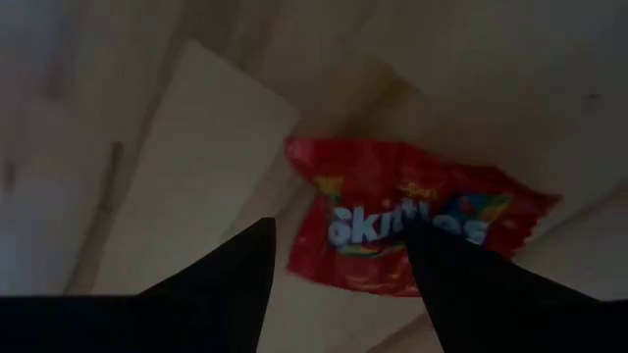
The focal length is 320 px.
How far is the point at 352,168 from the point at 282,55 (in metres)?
0.040

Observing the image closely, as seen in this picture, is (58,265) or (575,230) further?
(58,265)

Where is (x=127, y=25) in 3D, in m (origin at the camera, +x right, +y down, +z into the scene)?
(-0.057, -0.046, 0.095)

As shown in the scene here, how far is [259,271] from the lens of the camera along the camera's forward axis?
84mm

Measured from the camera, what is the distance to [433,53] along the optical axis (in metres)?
0.087

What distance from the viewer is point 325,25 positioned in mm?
87

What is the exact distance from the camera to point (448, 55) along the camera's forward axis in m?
0.087

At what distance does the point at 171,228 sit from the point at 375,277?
8.7cm

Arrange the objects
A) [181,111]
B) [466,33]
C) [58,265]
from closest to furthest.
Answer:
[466,33]
[181,111]
[58,265]

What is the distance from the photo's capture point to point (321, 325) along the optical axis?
15.5 centimetres

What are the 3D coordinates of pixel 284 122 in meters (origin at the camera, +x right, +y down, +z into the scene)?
(-0.010, -0.019, 0.103)

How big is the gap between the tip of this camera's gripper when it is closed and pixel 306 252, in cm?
2.3

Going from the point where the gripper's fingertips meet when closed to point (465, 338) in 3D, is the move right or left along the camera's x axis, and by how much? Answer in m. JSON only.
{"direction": "right", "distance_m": 0.025}

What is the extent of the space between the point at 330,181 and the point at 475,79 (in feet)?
0.168

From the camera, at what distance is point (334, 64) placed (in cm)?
9.2

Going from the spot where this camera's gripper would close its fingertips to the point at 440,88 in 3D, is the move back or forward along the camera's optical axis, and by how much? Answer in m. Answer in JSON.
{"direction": "back", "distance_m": 0.018}

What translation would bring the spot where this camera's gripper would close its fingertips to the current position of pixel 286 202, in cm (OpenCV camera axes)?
(-2.1, -1.0, 1.0)

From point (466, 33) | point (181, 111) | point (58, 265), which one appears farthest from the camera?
point (58, 265)

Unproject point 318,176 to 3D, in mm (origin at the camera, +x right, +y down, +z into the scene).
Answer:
(1, -1, 102)

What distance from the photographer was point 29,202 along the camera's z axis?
14.0 cm

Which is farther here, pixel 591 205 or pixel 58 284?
pixel 58 284

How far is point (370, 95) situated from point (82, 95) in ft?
0.321

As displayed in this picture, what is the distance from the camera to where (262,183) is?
0.384ft

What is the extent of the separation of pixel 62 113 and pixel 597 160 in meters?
0.179

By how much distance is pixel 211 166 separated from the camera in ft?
0.381

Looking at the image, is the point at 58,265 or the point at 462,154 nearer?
the point at 462,154

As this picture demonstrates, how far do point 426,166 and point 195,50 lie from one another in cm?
7.9
